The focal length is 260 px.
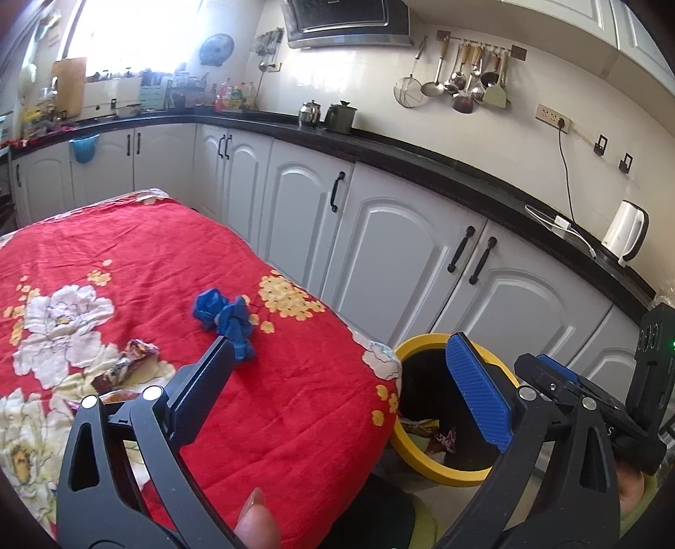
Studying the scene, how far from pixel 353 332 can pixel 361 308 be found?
1.727 feet

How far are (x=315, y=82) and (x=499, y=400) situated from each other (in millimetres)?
1737

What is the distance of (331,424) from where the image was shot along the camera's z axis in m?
0.206

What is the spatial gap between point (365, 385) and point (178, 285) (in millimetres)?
262

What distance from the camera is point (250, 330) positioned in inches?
10.67

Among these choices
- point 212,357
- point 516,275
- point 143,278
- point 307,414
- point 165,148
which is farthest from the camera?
point 165,148

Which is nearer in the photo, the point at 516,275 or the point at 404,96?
the point at 516,275

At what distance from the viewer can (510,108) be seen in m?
0.747

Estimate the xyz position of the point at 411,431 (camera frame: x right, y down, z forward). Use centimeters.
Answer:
(15.9, 34.9, 46.3)

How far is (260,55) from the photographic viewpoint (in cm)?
149.8

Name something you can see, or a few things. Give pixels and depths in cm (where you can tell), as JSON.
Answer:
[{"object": "red flowered tablecloth", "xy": [176, 262], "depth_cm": 33.2}, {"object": "white kettle", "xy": [627, 232]}, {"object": "black counter", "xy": [464, 181]}]

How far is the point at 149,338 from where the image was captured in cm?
21.9

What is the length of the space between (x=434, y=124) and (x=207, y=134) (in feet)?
3.937

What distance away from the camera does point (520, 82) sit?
663 millimetres

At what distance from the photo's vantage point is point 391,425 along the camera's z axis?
0.241 meters

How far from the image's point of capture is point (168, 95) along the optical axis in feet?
4.293

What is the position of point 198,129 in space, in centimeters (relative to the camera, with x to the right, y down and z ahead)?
(-85.6, -85.8, 126.5)

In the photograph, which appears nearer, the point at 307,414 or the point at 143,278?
the point at 307,414
